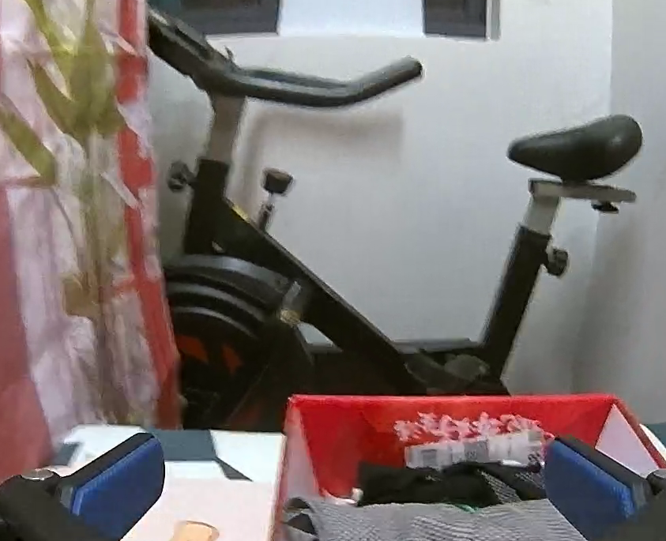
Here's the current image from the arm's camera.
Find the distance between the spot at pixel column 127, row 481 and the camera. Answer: 0.114m
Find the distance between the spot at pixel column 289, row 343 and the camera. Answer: 1.059m
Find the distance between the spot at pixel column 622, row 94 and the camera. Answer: 1.108m
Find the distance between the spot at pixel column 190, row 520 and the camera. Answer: 0.514m
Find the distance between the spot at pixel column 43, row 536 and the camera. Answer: 0.071m
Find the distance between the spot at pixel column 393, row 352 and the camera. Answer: 1.063m
